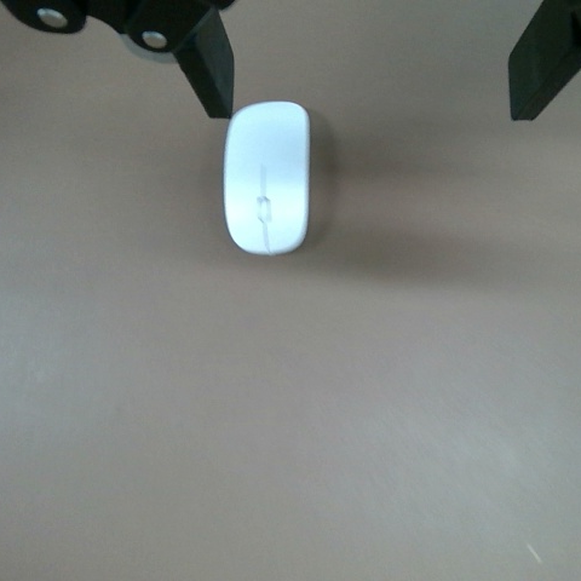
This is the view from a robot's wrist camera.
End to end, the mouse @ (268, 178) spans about four inches.
